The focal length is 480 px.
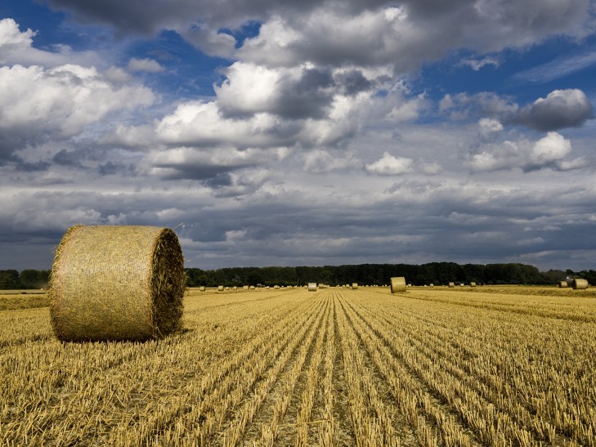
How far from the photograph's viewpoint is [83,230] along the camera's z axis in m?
12.2

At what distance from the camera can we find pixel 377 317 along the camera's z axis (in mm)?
18262

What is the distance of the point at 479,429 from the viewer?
5143 millimetres

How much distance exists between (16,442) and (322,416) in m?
3.22

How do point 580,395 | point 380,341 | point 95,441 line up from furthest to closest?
point 380,341, point 580,395, point 95,441

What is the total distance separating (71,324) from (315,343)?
5629 mm

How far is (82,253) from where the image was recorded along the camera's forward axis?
454 inches

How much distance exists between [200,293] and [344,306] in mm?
30887

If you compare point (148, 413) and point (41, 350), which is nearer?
point (148, 413)

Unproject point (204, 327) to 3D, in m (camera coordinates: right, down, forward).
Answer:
(-2.80, 3.13, 14.58)

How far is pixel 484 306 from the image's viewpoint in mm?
23960

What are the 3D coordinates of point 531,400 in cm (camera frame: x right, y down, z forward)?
(304, 230, 618)

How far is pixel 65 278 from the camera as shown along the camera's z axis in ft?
36.7

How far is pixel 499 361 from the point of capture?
874 cm

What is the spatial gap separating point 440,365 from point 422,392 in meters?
2.00

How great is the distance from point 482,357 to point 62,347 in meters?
8.73

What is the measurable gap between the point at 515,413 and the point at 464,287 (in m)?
67.4

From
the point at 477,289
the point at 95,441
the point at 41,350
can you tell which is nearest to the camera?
the point at 95,441

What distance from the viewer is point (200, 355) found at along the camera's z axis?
31.3ft

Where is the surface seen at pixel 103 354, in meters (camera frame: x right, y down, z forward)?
(-3.82, 2.57, 9.55)

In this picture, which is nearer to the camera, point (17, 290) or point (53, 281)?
point (53, 281)

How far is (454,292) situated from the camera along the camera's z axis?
158ft

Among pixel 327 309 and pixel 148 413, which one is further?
pixel 327 309
